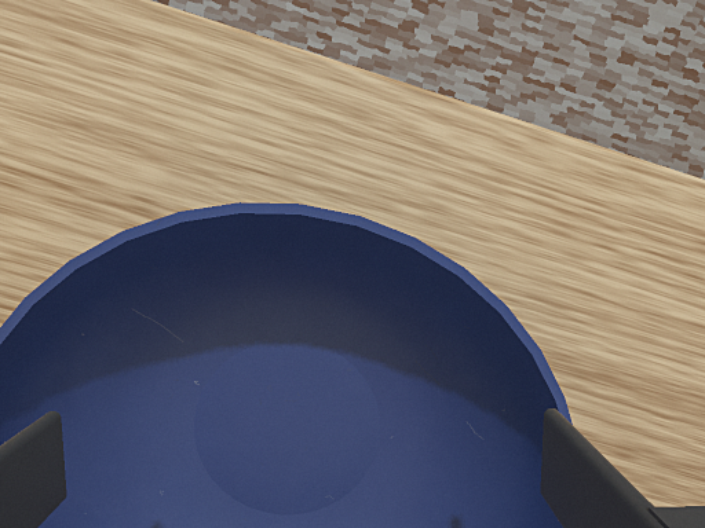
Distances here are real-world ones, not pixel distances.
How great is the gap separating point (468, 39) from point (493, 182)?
100.4cm

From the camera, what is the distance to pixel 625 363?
0.740 feet

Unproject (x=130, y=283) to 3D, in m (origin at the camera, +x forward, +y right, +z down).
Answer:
(0.177, -0.076, 0.007)

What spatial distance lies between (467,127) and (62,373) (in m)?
0.178

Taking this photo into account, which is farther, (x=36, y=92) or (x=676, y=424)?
(x=676, y=424)

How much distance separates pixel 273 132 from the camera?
207 mm

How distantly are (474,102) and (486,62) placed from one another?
0.281 feet

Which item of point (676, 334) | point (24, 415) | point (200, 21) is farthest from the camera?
point (676, 334)

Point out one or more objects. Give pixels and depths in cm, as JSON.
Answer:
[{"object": "bowl", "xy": [280, 378], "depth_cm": 21.7}]

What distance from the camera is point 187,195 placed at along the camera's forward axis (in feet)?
0.686

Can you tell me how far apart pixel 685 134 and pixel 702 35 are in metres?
0.208

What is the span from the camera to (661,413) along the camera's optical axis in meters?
0.229

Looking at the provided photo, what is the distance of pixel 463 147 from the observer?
210mm

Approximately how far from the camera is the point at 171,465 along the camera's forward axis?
219mm

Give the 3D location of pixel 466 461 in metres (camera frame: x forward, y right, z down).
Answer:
(0.207, 0.045, 0.079)

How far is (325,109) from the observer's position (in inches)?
8.11

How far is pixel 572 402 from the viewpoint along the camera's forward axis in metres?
0.227

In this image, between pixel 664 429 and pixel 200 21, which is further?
pixel 664 429
